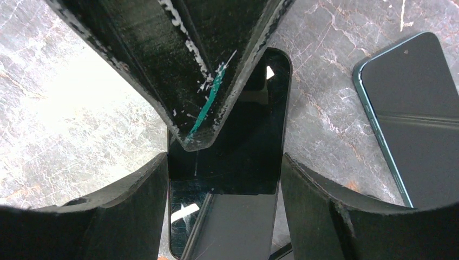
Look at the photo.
Relative to where the hand is now, is the phone seen at (404, 83) left or right? Reply in plain English.
Answer: Easy: right.
Please tell me the depth of the phone seen at (404, 83) as seen from the camera. Reply in plain English.
Answer: The camera is 179 mm from the phone seen at (404, 83).
